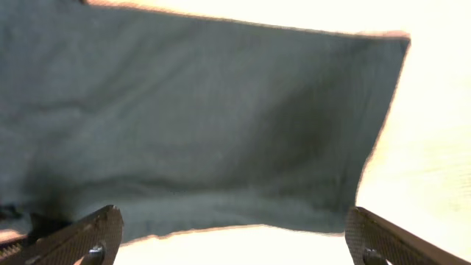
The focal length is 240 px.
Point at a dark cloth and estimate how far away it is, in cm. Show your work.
Pixel: (199, 121)
Edges: (180, 230), (204, 19)
Size in pixels = sqrt((204 - 180)^2 + (230 - 19)^2) = 212 px
Physical size ≈ 28.7 cm
Distance = focal length * physical size / size in pixels = 240 * 28.7 / 212 = 32.5 cm
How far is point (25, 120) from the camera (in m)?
0.38
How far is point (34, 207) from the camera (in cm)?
41.4
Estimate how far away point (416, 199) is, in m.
0.26
